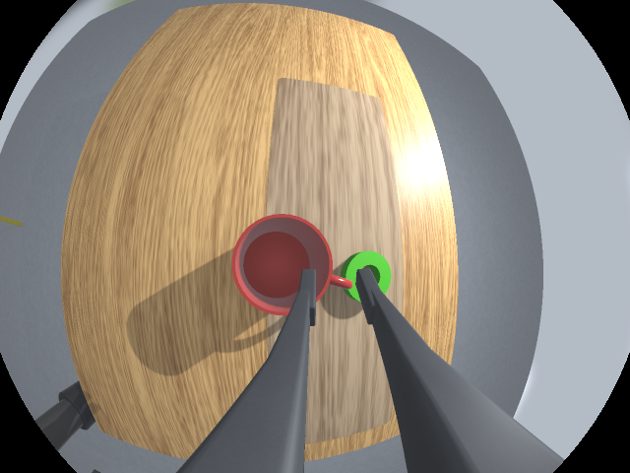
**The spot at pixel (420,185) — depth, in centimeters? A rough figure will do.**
about 33 cm

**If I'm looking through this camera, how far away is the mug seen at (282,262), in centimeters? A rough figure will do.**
about 25 cm

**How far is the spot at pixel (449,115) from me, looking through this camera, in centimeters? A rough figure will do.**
about 166 cm

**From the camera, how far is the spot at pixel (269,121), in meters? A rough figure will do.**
about 0.28 m

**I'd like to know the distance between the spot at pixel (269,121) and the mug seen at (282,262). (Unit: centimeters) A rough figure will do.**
about 21 cm

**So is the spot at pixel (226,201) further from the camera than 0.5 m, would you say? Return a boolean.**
false

